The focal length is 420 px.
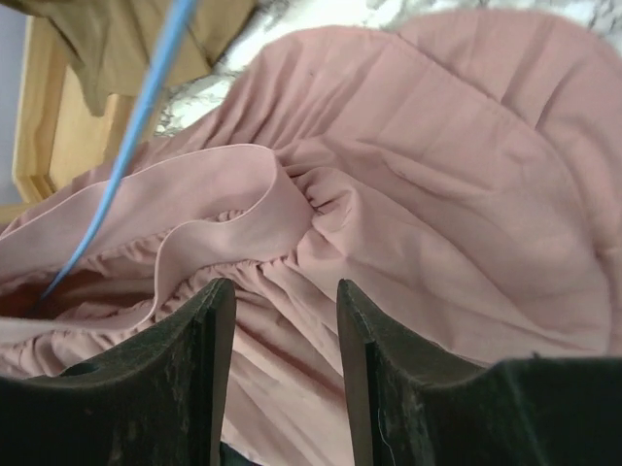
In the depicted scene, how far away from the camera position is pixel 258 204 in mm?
192

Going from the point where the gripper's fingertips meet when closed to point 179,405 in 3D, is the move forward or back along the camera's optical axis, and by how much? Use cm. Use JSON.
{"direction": "back", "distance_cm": 6.9}

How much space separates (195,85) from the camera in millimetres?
399

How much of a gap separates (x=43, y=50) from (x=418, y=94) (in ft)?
1.699

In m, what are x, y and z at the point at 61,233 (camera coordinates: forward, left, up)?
(0.221, 0.134, 0.000)

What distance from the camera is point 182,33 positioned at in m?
0.341

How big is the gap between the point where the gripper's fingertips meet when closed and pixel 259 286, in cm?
8.6

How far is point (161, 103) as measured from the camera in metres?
0.434

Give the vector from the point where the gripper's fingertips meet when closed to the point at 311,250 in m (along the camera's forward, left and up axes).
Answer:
(0.053, -0.009, 0.011)

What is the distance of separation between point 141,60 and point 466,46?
0.884 feet

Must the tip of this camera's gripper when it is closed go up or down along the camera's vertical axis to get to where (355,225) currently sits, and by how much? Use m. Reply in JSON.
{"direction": "up", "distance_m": 0.023}

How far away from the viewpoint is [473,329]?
0.197 m

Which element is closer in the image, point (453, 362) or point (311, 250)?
point (453, 362)

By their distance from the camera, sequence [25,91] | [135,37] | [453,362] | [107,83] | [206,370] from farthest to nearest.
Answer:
[25,91], [107,83], [135,37], [206,370], [453,362]

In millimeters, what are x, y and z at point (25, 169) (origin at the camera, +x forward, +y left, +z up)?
(625, 435, 97)

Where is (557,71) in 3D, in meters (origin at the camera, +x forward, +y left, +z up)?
(0.204, -0.118, 0.078)

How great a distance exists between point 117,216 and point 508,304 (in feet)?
0.666

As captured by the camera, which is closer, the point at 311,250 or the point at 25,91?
the point at 311,250

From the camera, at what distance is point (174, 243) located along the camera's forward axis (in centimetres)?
21.5

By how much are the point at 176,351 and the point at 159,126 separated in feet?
1.349

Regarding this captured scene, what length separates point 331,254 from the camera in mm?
198

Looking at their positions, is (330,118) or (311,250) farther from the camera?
(330,118)

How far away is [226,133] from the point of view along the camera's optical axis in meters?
0.285

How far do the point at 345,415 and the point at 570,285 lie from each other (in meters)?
0.145

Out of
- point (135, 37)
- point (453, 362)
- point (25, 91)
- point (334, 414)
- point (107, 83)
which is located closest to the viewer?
point (453, 362)

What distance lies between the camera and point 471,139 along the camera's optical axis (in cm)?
22.6

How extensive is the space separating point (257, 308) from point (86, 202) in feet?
0.373
